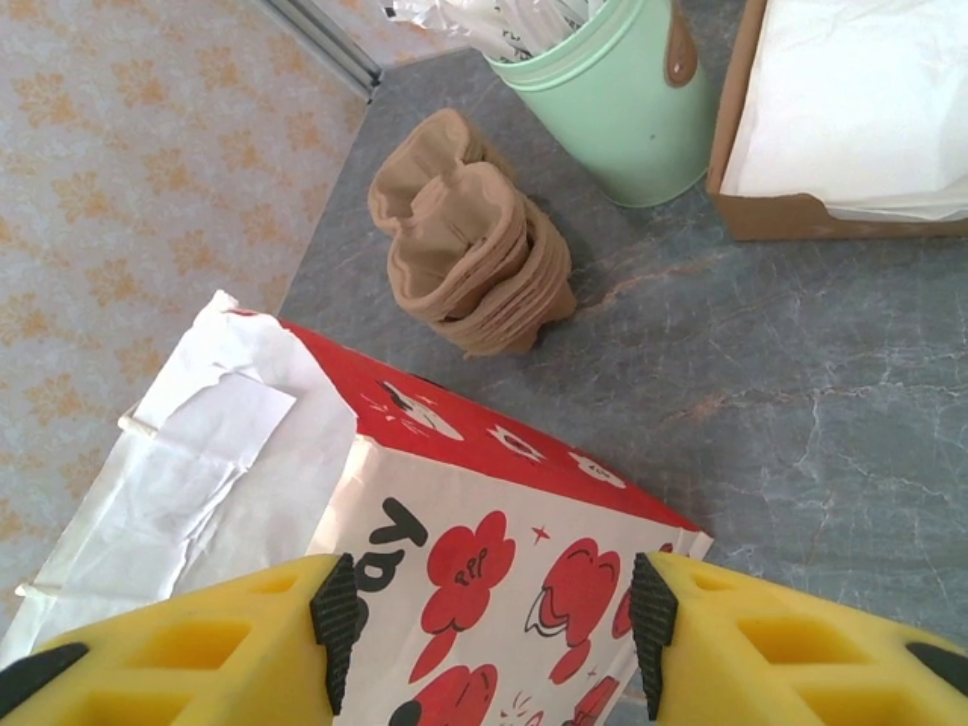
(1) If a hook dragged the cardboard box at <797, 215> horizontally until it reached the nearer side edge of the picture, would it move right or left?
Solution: right
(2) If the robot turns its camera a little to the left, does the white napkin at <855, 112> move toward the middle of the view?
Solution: no
